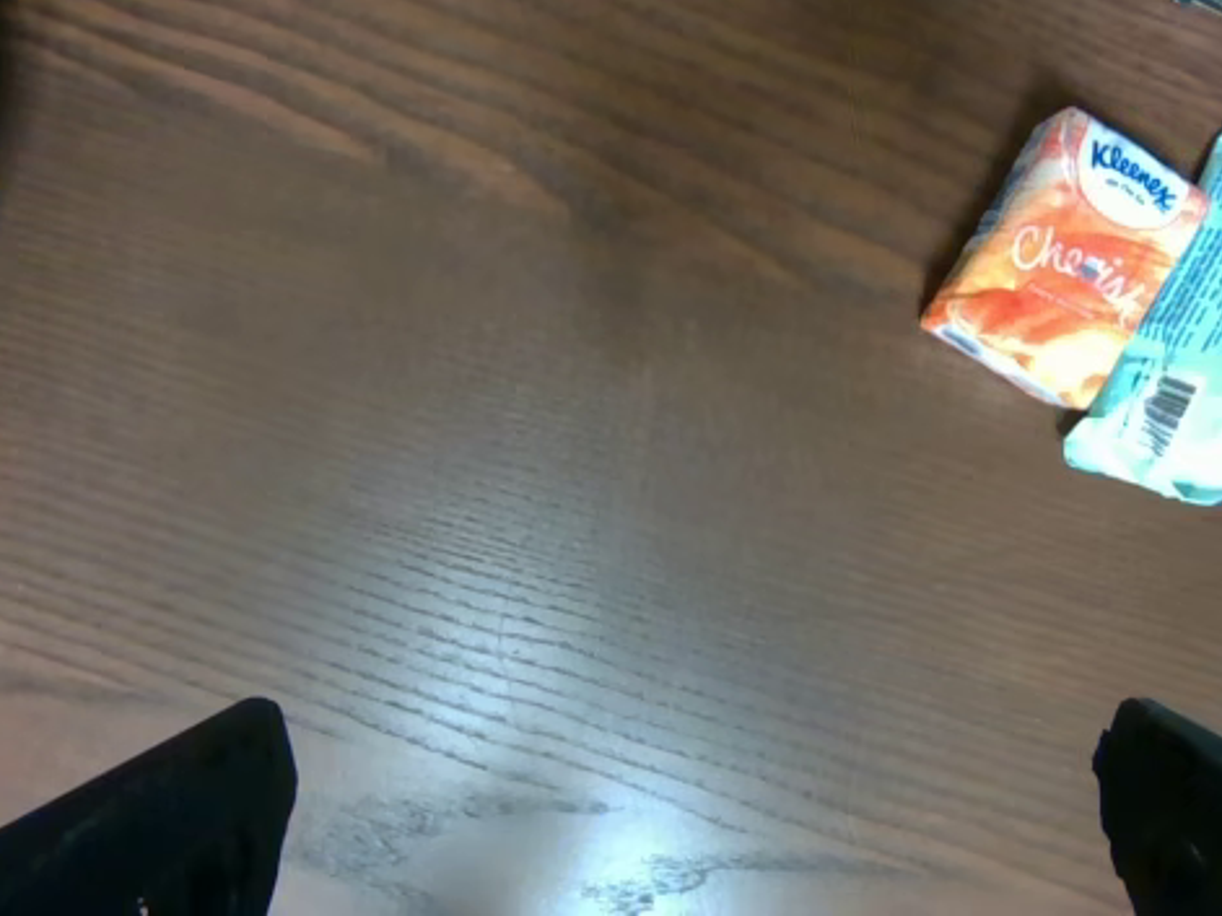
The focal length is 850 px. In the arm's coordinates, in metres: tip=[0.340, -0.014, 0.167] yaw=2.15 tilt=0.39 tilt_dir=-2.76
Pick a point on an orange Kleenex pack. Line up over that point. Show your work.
Orange Kleenex pack: pixel (1078, 245)
Spot straight below the gripper: (638, 518)
Offset right in the picture ~ 0.124 m
Offset up in the picture ~ 0.084 m
Picture right, in the arm's axes = (cos(yaw), sin(yaw)) = (cos(2.15), sin(2.15)) = (-0.547, 0.837)
Picture up, in the arm's axes = (-sin(yaw), cos(yaw)) = (-0.837, -0.547)
Move = offset right * picture right + offset up * picture up = 0.124 * (-0.547, 0.837) + 0.084 * (-0.837, -0.547) = (-0.138, 0.058) m
New position = tip + move = (0.340, -0.014) + (-0.138, 0.058) = (0.202, 0.044) m
Distance to move = sqrt((-0.138)**2 + 0.058**2) = 0.150 m
Lined up before moving (within 0.02 m)? 0.150 >= 0.02, so no
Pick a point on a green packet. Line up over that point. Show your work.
Green packet: pixel (1215, 426)
Spot straight below the gripper: (638, 518)
Offset right in the picture ~ 0.169 m
Offset up in the picture ~ 0.032 m
Picture right, in the arm's axes = (cos(yaw), sin(yaw)) = (cos(2.15), sin(2.15)) = (-0.547, 0.837)
Picture up, in the arm's axes = (-sin(yaw), cos(yaw)) = (-0.837, -0.547)
Move = offset right * picture right + offset up * picture up = 0.169 * (-0.547, 0.837) + 0.032 * (-0.837, -0.547) = (-0.119, 0.124) m
New position = tip + move = (0.340, -0.014) + (-0.119, 0.124) = (0.221, 0.110) m
Distance to move = sqrt((-0.119)**2 + 0.124**2) = 0.172 m
Lined up before moving (within 0.02 m)? 0.172 >= 0.02, so no
